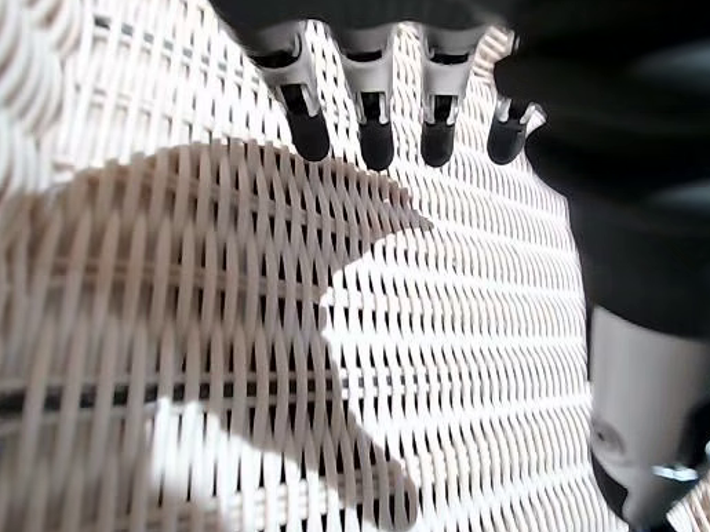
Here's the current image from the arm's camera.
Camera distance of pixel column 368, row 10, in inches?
roughly 2.8 in
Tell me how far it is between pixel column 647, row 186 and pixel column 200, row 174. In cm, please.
roughly 12.4 cm
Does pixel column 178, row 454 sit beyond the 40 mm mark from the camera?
yes
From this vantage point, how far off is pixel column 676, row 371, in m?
roughly 0.060 m
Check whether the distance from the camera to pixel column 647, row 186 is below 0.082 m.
yes
